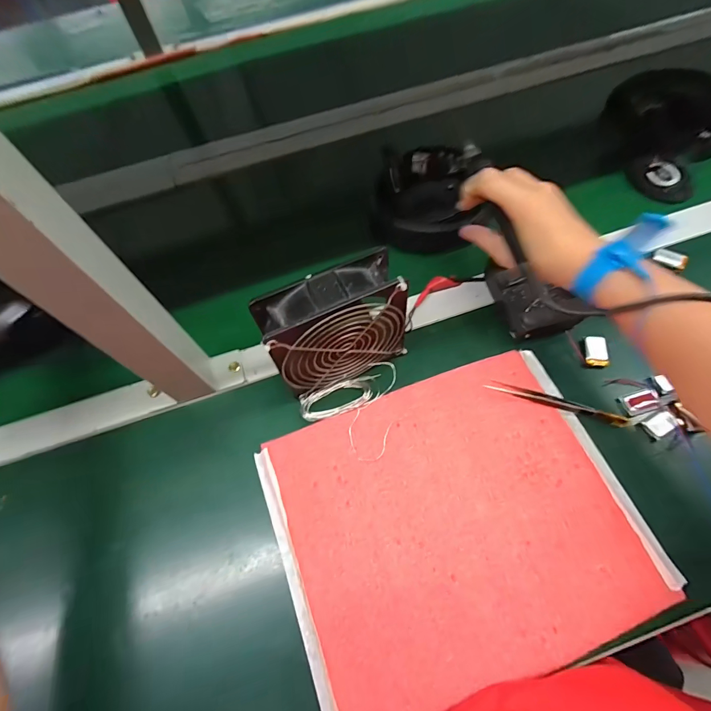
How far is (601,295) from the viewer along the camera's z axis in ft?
0.95

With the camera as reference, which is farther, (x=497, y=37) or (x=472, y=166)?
(x=497, y=37)

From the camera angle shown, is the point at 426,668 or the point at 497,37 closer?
the point at 426,668

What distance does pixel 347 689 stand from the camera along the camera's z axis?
0.26 metres

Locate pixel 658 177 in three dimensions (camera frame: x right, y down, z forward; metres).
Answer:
(0.377, -0.222, 0.468)

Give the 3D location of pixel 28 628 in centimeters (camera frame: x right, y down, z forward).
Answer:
(-30.6, 25.6, 35.2)

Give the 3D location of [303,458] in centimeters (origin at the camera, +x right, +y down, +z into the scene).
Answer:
(-4.6, 9.2, 33.6)

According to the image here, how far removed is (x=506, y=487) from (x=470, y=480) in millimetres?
30

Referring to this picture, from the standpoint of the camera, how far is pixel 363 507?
315 mm

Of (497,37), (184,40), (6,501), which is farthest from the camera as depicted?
(497,37)

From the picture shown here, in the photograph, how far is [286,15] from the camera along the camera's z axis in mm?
779

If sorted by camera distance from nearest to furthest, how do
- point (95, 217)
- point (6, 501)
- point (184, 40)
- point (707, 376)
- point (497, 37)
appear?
point (707, 376)
point (6, 501)
point (95, 217)
point (184, 40)
point (497, 37)

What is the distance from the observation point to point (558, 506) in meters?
0.30

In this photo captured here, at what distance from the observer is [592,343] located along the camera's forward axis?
0.37 m

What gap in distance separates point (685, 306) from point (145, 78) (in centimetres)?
93.6

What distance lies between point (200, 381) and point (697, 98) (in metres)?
0.69

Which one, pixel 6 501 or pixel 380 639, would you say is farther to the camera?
pixel 6 501

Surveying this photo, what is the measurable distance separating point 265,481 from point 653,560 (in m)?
0.31

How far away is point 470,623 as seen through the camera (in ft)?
0.90

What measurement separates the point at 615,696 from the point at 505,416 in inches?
7.43

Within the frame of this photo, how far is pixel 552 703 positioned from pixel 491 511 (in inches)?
4.53

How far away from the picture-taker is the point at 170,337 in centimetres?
30.9

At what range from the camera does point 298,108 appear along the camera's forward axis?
865 millimetres
